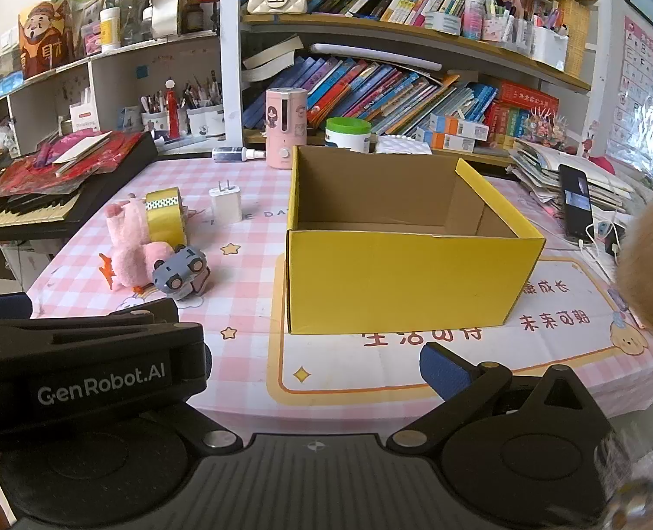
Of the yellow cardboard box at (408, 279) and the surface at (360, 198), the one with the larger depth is the surface at (360, 198).
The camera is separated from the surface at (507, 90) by 692 millimeters.
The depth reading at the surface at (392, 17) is 582 millimeters.
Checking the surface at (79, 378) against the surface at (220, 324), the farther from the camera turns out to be the surface at (220, 324).
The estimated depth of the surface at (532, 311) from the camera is 352 millimeters.
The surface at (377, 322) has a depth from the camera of 308 millimeters.
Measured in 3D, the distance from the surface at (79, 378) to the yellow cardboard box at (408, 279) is 255 millimeters.
